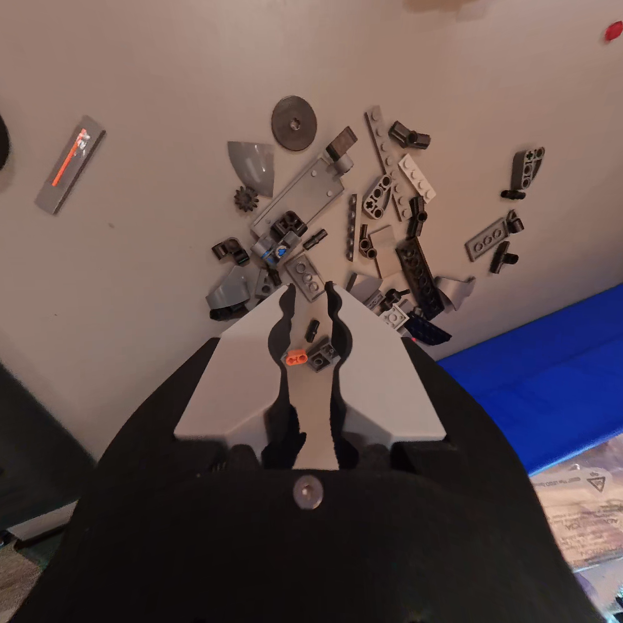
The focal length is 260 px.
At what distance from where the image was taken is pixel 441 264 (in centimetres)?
19.0

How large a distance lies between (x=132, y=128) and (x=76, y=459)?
20.1 centimetres

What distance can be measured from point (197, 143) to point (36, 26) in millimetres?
67

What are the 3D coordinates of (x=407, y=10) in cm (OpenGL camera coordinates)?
(4.8, 15.1, -13.1)

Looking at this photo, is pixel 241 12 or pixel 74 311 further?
pixel 74 311

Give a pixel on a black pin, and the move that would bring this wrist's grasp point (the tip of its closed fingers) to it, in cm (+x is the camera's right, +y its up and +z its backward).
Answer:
[312, 329], offset (0.0, -2.7, -2.8)

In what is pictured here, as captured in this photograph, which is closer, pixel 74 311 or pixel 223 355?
pixel 223 355

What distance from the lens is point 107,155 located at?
0.415ft

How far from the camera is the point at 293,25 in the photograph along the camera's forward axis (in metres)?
0.124

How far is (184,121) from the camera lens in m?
0.128

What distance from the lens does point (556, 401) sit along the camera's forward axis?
151 mm

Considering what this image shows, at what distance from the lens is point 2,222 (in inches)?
4.98

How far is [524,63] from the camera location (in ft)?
0.500

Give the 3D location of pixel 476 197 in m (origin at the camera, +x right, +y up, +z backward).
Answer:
(0.111, 0.077, -0.176)

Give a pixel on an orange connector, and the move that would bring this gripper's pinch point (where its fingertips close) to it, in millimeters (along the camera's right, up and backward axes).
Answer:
[297,358], offset (-11, -47, -30)

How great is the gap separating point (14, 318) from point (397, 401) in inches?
7.85

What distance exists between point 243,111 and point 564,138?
8.20 inches

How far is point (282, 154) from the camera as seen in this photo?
143 millimetres

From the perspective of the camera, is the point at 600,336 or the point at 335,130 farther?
the point at 600,336

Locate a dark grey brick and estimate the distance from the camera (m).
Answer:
(323, 359), 0.190 m
